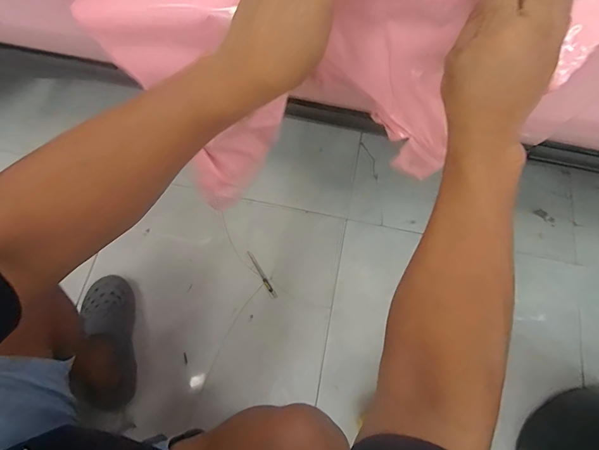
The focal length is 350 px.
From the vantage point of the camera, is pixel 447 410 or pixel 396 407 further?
pixel 396 407

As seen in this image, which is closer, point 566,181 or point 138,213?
point 138,213

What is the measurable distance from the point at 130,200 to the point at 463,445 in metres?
0.308

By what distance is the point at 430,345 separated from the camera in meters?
0.274

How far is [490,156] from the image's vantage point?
277 mm

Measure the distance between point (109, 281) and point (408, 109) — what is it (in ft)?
2.434

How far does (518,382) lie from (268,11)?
95.0cm

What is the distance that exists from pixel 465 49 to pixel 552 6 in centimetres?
6.3

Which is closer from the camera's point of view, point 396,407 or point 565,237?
point 396,407

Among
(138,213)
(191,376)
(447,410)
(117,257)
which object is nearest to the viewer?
(447,410)

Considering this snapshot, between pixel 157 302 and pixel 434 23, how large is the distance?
2.599 ft

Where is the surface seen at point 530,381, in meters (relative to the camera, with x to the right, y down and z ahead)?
(0.541, 0.366, 0.829)

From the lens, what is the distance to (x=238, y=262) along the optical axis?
0.883 meters

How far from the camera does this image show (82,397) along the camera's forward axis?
70.8 centimetres

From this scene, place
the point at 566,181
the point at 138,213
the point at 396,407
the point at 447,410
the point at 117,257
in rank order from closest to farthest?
the point at 447,410 < the point at 396,407 < the point at 138,213 < the point at 117,257 < the point at 566,181

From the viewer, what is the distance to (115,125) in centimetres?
26.7

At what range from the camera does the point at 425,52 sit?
1.167 ft

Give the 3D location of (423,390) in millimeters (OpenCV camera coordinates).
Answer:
(94, 125, 267)

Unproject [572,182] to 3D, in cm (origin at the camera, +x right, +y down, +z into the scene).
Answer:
(76.3, -11.9, 99.0)

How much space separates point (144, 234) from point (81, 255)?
2.116 ft

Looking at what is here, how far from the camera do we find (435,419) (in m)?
0.253

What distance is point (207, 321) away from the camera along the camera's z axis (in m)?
0.842

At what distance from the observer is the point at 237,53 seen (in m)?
0.277
